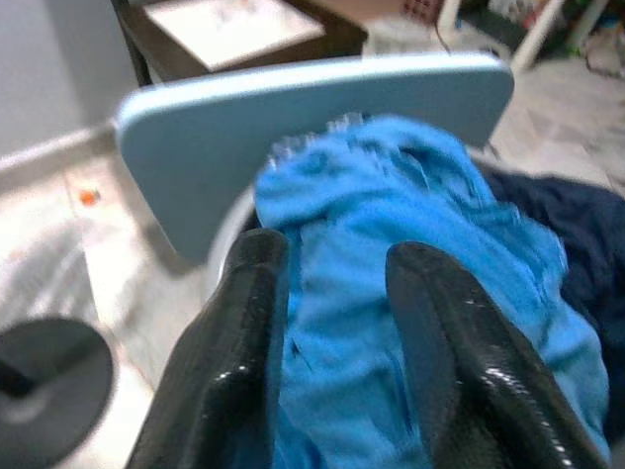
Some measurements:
- Distance, the spot at (570, 381) to the spot at (385, 114)?
Options: 103.8 cm | 66.3 cm | 27.1 cm | 42.4 cm
- 27.1 cm
- Distance, the spot at (222, 104) to the spot at (129, 265)?
Options: 25.1 cm | 74.7 cm | 14.6 cm | 43.3 cm
- 74.7 cm
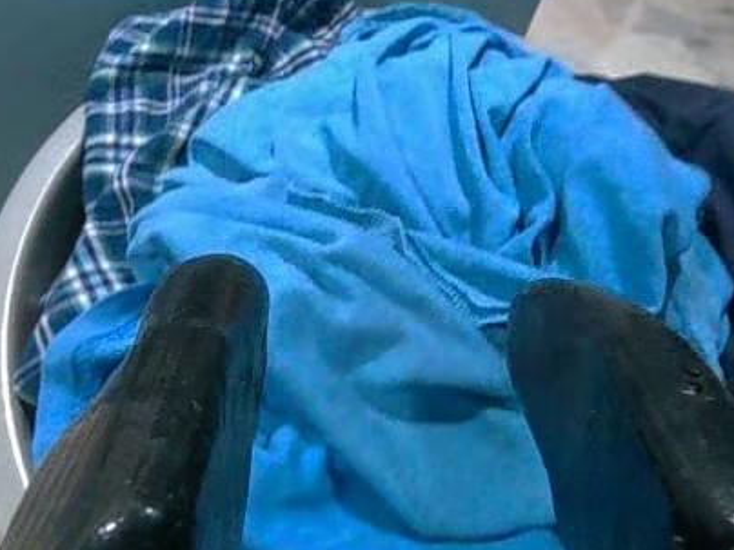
- Distance, the spot at (0, 58) to the spot at (396, 98)?
Options: 17.3 cm | 24.8 cm
- 17.3 cm
- Distance, the spot at (660, 530) to the spot at (591, 127)?
Options: 33.3 cm | 18.0 cm | 9.7 cm | 61.7 cm
- 18.0 cm
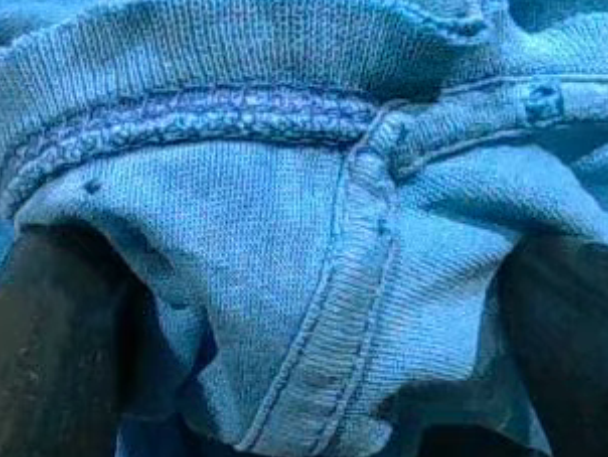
- Distance, the spot at (262, 262) to the spot at (570, 226)?
Options: 1.2 cm | 4.0 cm | 2.2 cm
- 4.0 cm
- Distance, the spot at (375, 125) to the spot at (552, 27)?
Options: 3.0 cm | 1.5 cm
- 3.0 cm
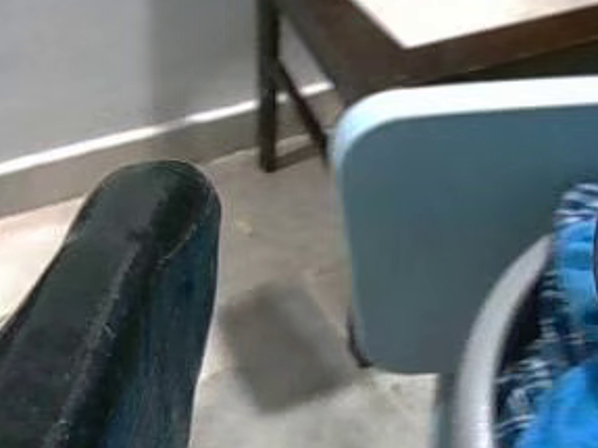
- Distance, the spot at (192, 344) to the spot at (71, 263)?
- 2.1 cm
- Distance, the spot at (369, 173) to the spot at (411, 315)?
Options: 84.9 cm | 21.2 cm | 42.4 cm | 10.6 cm
- 10.6 cm
